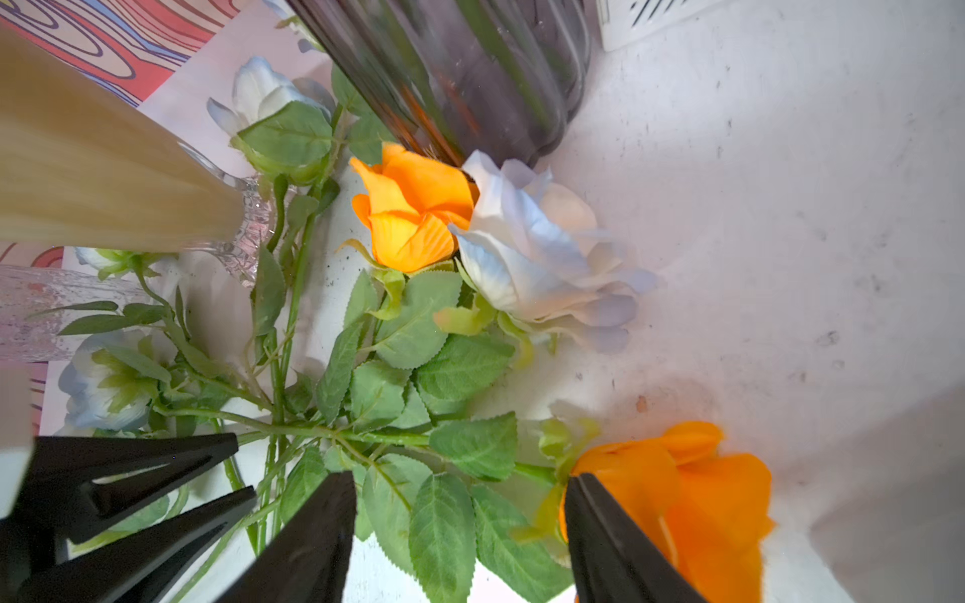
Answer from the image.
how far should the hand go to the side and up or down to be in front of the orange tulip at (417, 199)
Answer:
Left 2.4 cm and up 5.7 cm.
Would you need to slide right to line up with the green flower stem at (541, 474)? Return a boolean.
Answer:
True
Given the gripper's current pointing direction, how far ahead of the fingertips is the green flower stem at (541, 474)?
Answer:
3.9 cm.
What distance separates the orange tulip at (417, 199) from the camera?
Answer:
15.7 cm.
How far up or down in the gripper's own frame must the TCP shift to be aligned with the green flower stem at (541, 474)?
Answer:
Down 4.3 cm.
